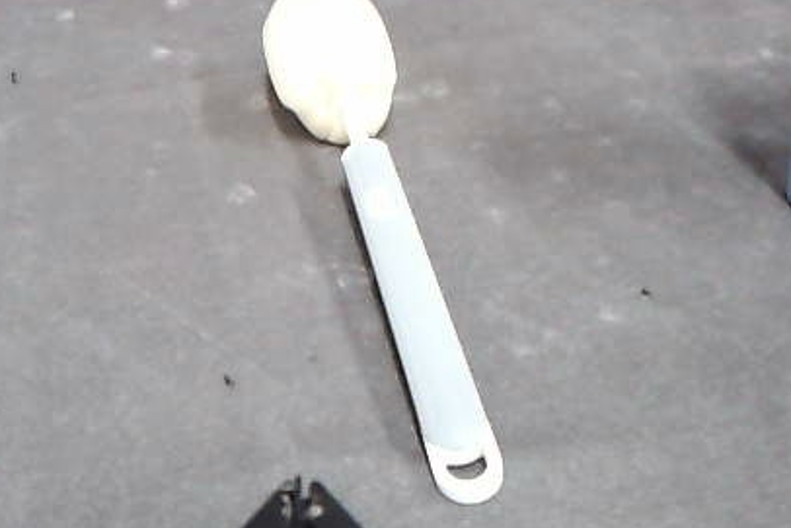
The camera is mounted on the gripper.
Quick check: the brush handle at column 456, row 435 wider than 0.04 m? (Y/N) N
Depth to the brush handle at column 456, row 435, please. 241 mm
